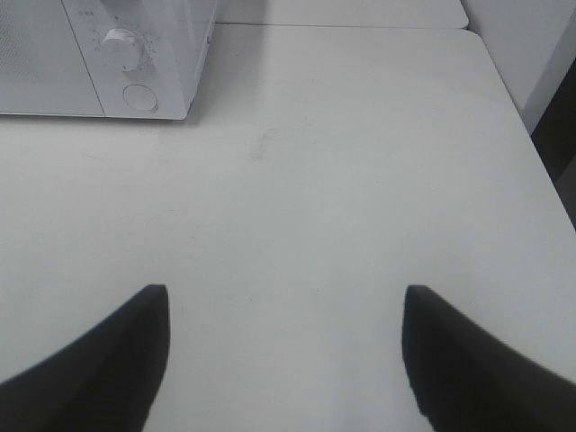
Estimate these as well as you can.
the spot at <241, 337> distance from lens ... 364 millimeters
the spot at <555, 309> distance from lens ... 386 millimeters
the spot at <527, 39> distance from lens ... 560 millimeters
